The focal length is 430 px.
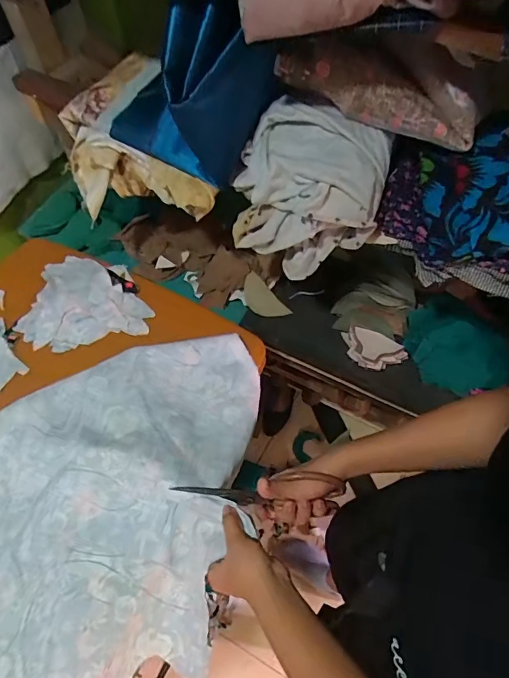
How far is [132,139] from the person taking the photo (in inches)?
23.64

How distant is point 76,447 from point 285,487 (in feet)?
0.863

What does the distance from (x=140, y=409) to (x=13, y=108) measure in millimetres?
687

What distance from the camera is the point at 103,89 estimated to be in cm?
62.9

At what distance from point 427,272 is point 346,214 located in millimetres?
136

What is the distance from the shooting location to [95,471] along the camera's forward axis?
52.1cm

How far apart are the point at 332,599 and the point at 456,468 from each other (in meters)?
0.877

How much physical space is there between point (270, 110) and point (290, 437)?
969 mm

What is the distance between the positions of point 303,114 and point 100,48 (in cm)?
53.7

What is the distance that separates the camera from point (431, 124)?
513 millimetres

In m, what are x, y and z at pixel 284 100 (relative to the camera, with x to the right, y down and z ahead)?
(0.039, -0.297, 0.548)

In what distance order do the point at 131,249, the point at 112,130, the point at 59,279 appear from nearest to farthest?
the point at 112,130 < the point at 59,279 < the point at 131,249

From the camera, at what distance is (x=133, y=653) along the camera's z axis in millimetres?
477

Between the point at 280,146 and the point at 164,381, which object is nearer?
the point at 280,146

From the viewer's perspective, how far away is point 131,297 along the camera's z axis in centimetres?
70.1

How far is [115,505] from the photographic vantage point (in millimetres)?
516

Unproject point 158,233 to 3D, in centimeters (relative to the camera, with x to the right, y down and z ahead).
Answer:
(-18.9, -20.5, 86.3)

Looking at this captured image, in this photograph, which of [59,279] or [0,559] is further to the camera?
[59,279]

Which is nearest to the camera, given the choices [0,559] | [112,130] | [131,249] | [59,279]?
[0,559]

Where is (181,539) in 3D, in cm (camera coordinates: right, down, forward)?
(-9.1, 25.3, 52.8)

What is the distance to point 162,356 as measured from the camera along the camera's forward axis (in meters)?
0.629

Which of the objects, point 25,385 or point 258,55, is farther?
point 25,385

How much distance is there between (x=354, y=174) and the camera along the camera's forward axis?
519 mm
